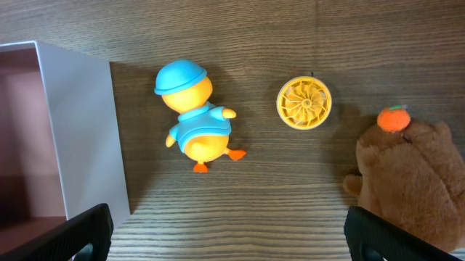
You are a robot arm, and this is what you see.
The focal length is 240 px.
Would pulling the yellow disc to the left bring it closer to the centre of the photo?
yes
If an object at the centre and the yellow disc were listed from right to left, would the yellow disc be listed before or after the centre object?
before
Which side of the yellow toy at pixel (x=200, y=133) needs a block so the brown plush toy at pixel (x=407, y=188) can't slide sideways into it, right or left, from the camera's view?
right
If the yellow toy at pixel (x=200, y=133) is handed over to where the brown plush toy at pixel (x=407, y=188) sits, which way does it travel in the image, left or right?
right
